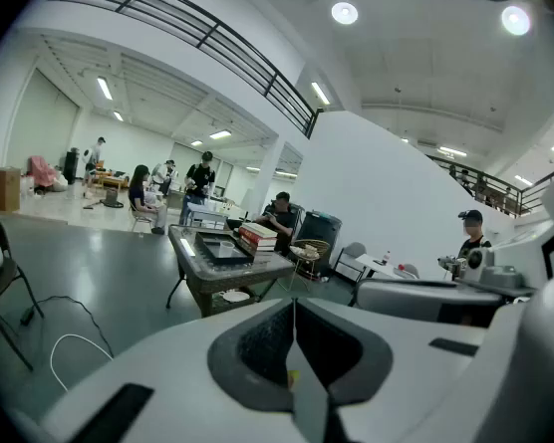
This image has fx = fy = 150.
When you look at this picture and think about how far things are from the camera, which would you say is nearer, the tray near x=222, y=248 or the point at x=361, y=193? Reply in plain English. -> Of the two, the tray near x=222, y=248 and the point at x=361, y=193, the one nearest the camera is the tray near x=222, y=248.
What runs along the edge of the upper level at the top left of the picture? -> A dark metal railing
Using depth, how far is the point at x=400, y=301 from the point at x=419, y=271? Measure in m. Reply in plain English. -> As the crow flies, the point at x=400, y=301 to the point at x=419, y=271 is 2.97 m.
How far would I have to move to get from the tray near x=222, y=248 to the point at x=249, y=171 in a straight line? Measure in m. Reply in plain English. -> The point at x=249, y=171 lies at a distance from the tray near x=222, y=248 of about 6.18 m.
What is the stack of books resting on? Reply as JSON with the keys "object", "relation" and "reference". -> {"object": "stack of books", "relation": "on", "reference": "table"}
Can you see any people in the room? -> Yes, there are several people in the room.
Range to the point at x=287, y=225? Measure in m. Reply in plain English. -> The estimated depth of the point at x=287, y=225 from the camera is 2.14 m.
